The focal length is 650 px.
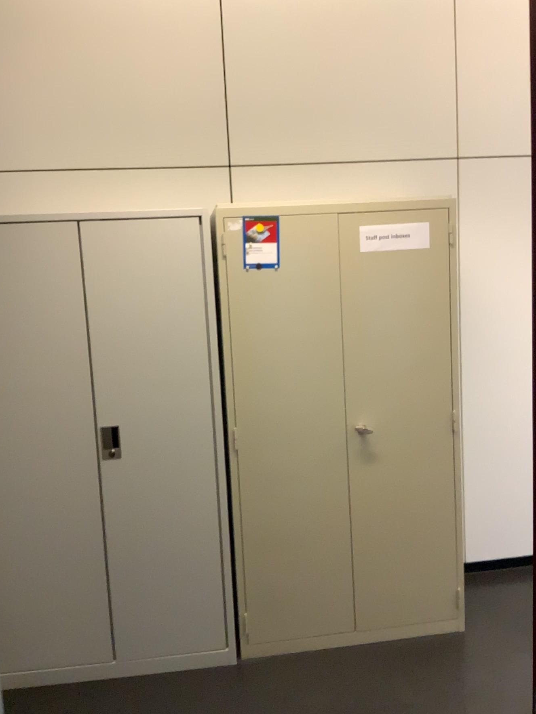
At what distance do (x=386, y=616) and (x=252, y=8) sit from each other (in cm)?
281

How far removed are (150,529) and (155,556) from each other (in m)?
0.12

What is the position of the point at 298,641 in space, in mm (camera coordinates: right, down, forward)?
(131, 1224, 2818)

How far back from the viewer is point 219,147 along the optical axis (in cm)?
302

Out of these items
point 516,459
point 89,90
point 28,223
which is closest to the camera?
point 28,223

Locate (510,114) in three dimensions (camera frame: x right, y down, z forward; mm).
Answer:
(1193, -1194, 3173)

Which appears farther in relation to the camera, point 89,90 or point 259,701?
point 89,90

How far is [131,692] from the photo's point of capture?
2.60 m

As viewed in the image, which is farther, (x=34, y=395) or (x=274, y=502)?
(x=274, y=502)

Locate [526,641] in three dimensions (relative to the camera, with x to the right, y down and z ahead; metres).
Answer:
(1.11, 1.22, 2.81)

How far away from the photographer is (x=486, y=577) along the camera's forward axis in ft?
11.2

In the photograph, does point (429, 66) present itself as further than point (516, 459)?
No

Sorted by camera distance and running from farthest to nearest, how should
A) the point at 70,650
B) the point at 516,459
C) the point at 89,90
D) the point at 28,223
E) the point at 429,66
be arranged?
the point at 516,459
the point at 429,66
the point at 89,90
the point at 70,650
the point at 28,223

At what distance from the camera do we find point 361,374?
2.72 metres

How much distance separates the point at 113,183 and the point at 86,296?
2.37 ft

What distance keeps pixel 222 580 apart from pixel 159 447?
63 centimetres

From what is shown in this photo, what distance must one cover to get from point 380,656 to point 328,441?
0.93 meters

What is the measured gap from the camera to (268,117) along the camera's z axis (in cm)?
304

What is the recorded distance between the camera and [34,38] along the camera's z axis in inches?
112

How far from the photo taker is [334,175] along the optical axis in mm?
3116

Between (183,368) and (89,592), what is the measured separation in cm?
99

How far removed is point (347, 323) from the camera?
268 cm

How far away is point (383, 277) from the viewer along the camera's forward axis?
8.80 ft
